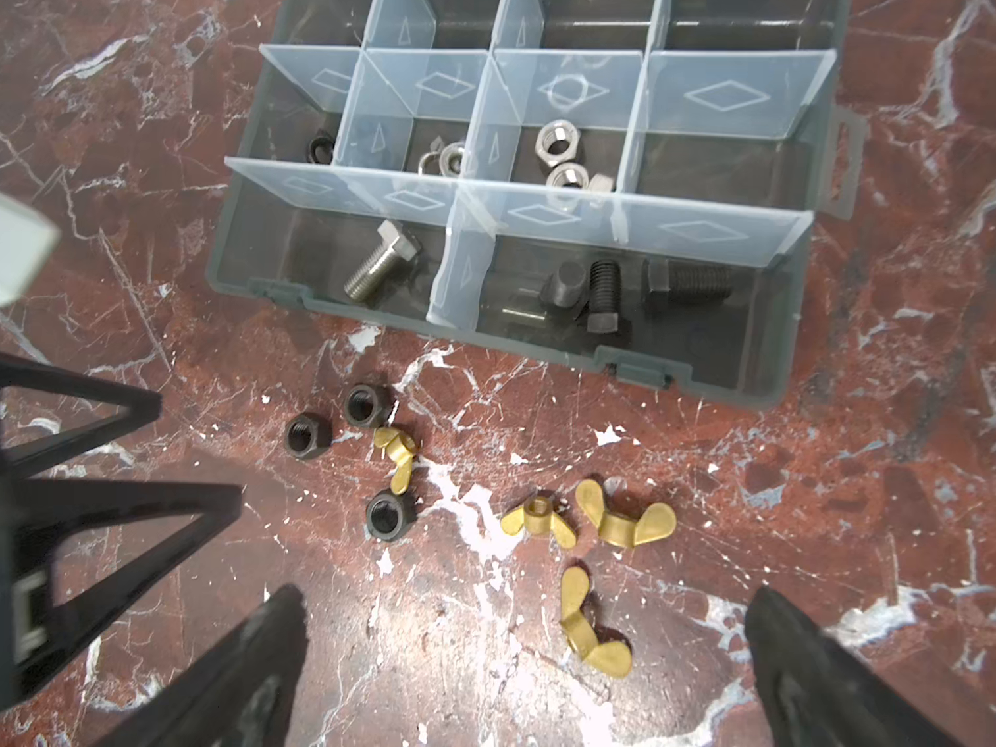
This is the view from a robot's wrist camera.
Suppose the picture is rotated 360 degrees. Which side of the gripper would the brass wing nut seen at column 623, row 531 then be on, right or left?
right
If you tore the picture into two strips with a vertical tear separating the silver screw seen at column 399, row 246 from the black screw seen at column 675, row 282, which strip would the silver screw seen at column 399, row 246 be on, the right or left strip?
left
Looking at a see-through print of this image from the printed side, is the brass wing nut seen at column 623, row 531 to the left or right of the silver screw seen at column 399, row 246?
right
